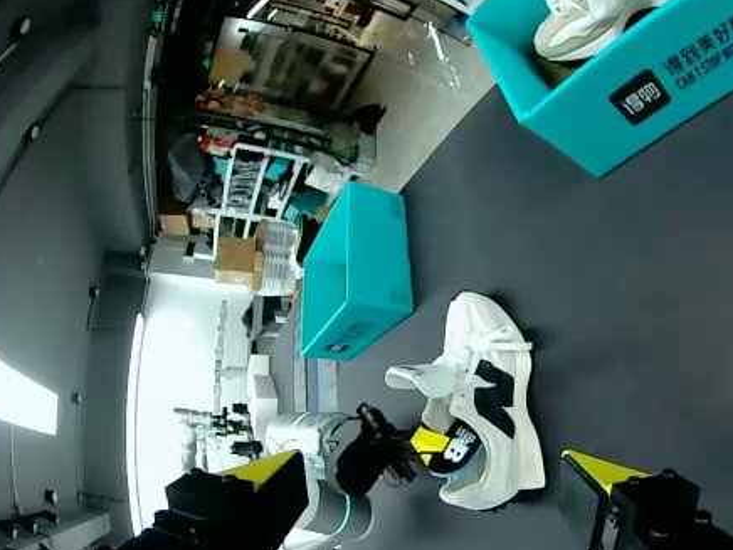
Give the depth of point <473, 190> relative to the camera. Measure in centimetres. 57.6
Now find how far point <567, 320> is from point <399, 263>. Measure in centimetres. 40.9
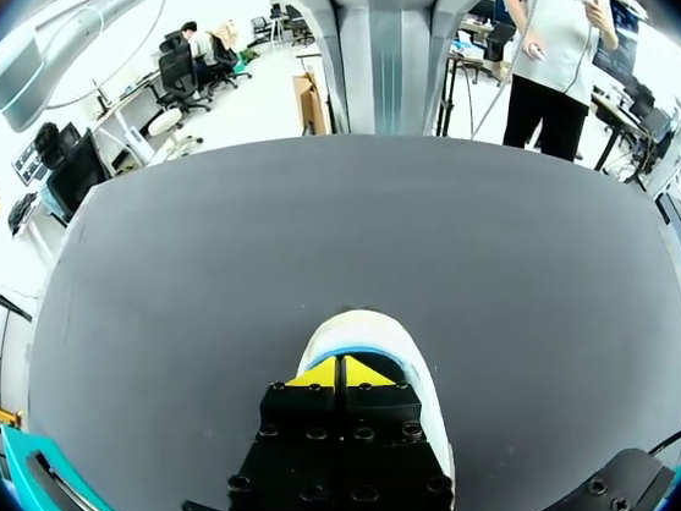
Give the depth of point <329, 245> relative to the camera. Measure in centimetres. 28.4
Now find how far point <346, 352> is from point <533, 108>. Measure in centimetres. 125.6
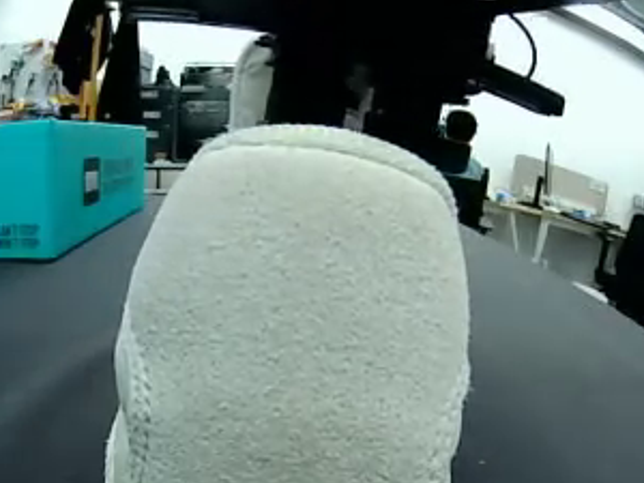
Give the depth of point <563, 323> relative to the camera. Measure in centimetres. 40.7
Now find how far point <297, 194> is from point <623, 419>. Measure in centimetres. 28.1
